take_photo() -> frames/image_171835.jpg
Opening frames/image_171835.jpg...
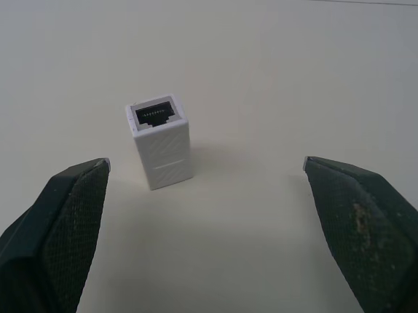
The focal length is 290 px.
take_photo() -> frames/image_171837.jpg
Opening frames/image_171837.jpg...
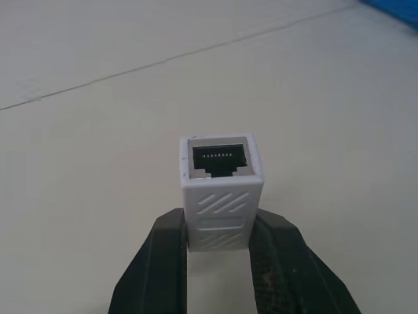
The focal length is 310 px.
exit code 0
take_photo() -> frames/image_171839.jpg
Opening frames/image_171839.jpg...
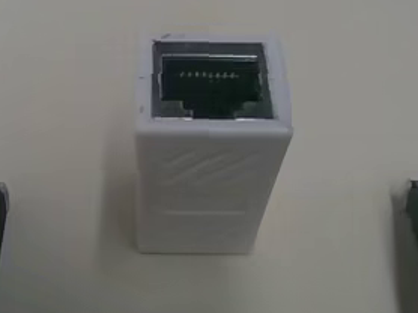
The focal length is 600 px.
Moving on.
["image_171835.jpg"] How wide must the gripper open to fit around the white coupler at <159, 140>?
1.9 centimeters

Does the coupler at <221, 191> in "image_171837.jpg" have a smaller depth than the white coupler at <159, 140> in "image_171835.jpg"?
Yes

